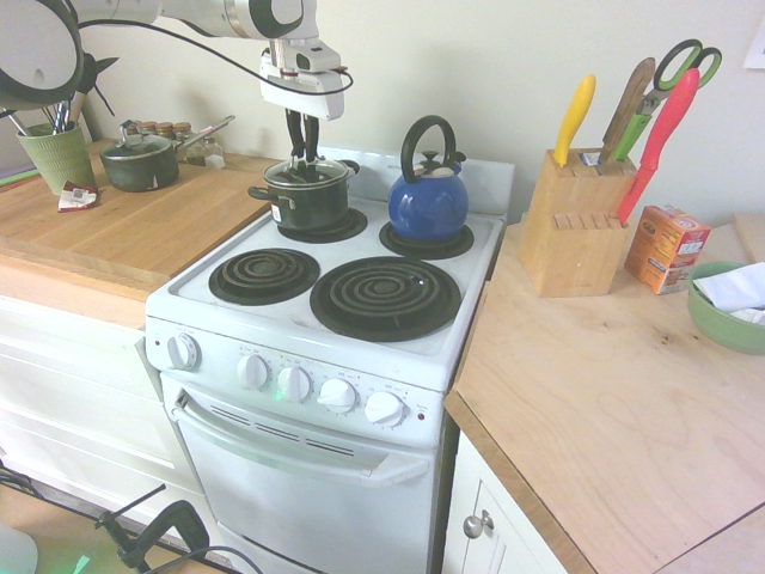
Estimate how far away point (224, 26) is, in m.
0.694
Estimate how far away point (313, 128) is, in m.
0.862
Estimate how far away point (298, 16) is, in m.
0.702
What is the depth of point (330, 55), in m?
0.759
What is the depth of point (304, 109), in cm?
82.5
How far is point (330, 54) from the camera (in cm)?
76.1
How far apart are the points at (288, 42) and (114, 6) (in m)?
0.318
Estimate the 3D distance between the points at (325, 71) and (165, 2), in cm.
24.4
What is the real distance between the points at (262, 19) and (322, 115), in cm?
17.6
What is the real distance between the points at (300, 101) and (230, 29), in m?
0.162
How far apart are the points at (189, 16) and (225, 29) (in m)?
0.053
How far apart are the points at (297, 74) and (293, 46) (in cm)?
4.9
